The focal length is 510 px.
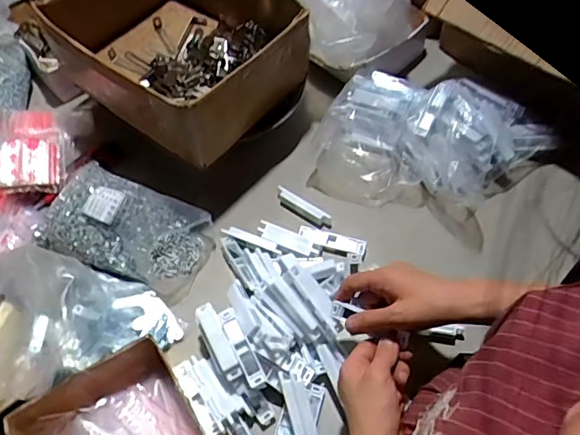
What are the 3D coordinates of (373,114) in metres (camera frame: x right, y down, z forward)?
(0.123, -0.153, 0.761)

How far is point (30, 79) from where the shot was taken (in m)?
0.851

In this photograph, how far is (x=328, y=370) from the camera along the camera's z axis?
603 millimetres

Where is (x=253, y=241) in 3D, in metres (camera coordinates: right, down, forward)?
(-0.050, 0.032, 0.701)

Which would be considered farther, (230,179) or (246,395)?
(230,179)

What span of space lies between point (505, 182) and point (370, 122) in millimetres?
215

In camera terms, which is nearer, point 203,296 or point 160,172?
point 203,296

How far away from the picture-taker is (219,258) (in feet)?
2.293

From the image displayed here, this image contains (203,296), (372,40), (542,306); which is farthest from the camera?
(372,40)

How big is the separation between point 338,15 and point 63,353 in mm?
599

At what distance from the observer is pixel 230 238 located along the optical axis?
0.706 metres

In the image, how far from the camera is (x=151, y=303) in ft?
2.124

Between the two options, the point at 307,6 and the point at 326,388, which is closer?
the point at 326,388

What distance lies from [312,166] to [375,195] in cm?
10.7

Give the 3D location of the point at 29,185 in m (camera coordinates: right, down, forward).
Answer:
(-0.372, -0.046, 0.734)

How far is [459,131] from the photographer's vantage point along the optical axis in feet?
2.368

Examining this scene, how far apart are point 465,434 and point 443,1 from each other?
651 millimetres

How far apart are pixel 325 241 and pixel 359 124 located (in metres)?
0.197

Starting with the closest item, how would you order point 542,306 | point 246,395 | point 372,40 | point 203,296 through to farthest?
point 542,306
point 246,395
point 203,296
point 372,40

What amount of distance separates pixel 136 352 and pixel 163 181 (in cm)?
31.5

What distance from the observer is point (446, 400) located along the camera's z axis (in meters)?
0.397

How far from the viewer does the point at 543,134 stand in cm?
75.1

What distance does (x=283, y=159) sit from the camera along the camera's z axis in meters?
0.781
